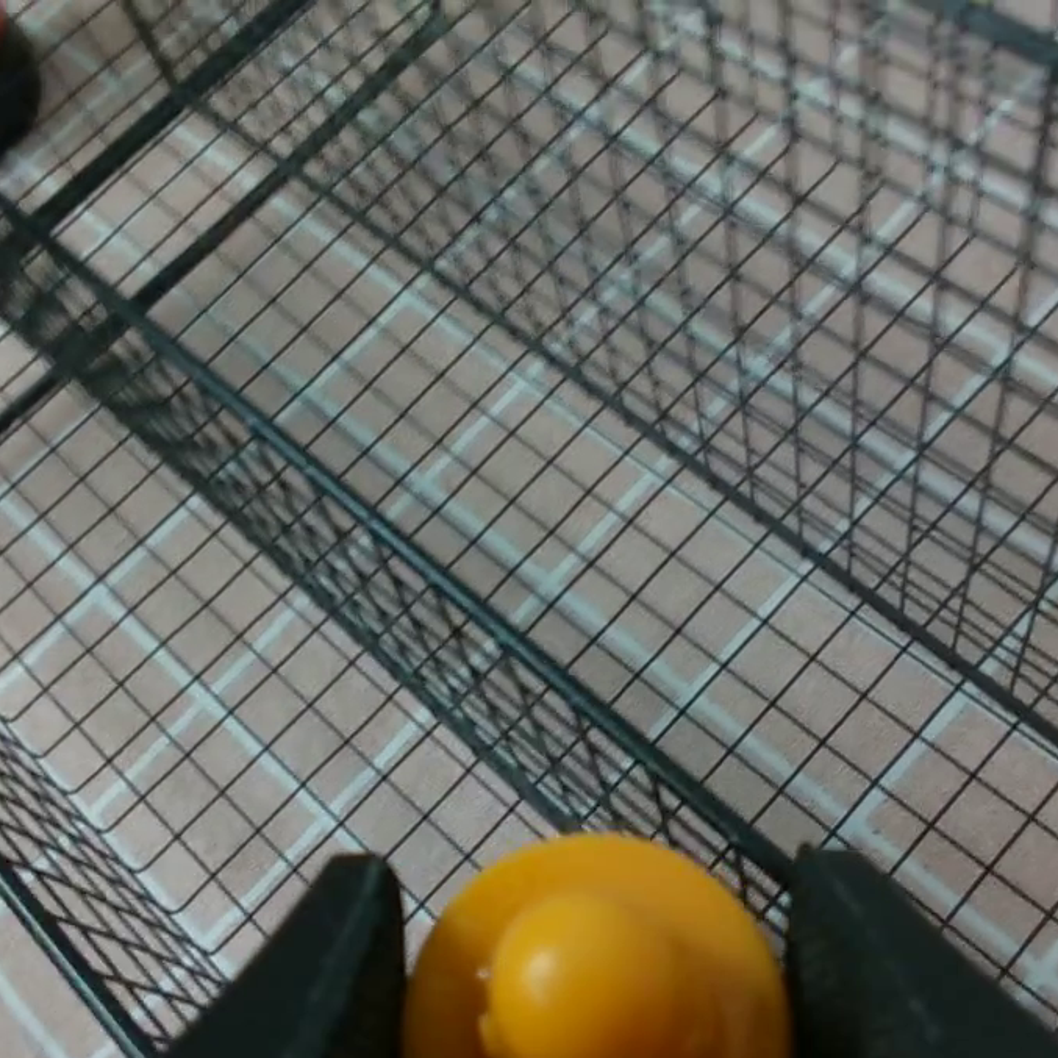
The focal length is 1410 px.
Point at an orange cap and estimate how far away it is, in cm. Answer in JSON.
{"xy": [599, 1010], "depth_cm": 8.9}
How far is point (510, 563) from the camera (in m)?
0.36
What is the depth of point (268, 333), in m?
0.41
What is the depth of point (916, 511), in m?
0.34
